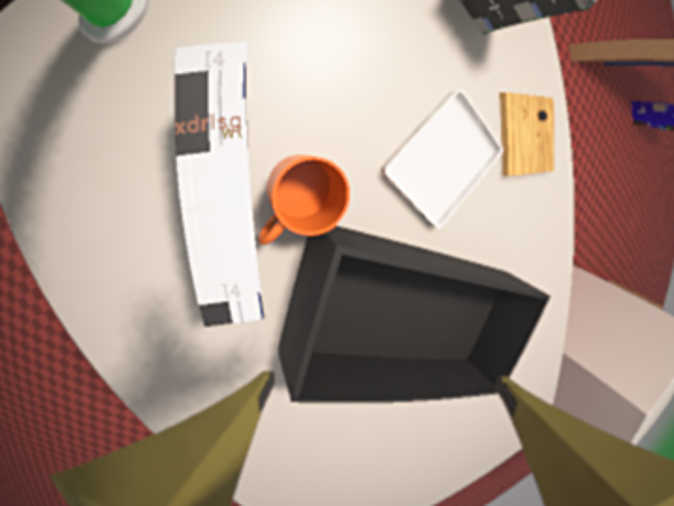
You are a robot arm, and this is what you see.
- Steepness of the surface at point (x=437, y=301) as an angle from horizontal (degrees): 0°
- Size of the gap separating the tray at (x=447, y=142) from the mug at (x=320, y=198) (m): 0.068 m
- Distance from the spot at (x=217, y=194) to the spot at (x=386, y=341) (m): 0.368 m
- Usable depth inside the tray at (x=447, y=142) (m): 0.016 m
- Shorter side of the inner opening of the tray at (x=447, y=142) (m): 0.120 m
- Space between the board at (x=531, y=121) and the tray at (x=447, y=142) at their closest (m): 0.016 m
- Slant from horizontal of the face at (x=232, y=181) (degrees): 0°
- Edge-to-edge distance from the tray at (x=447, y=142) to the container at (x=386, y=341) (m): 0.037 m
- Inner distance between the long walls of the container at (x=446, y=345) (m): 0.183 m
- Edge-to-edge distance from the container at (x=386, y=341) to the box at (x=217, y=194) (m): 0.057 m
